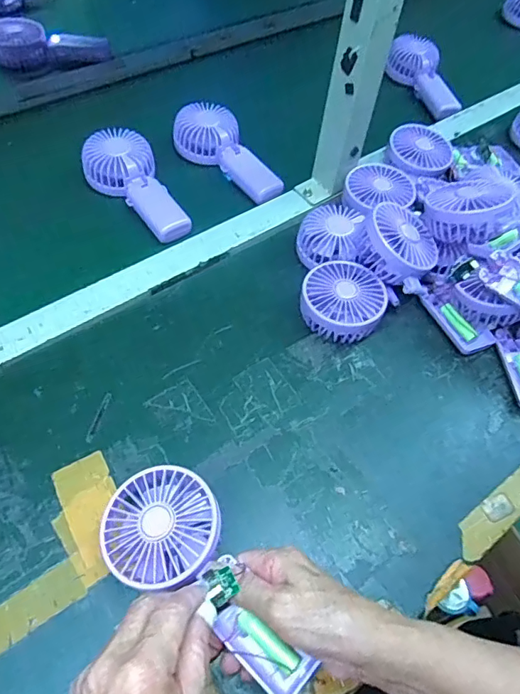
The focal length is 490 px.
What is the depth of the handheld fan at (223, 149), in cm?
64.5
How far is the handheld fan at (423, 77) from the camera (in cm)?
81.0
